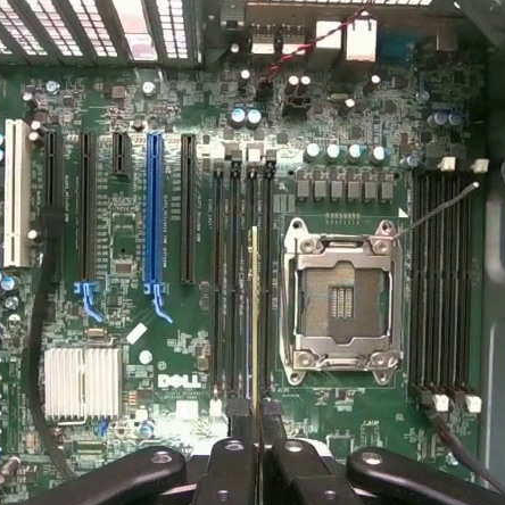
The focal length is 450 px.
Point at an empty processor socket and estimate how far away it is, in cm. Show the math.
Position in the image: (341, 299)
Edges: (341, 234), (341, 371)
Apparent size = 371 - 234 = 137 px
True size ~ 8.5 cm
Distance from the camera = focal length * true size / apparent size = 450 * 8.5 / 137 = 27.9 cm
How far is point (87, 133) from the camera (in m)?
0.27
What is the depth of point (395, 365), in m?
0.28
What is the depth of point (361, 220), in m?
0.28
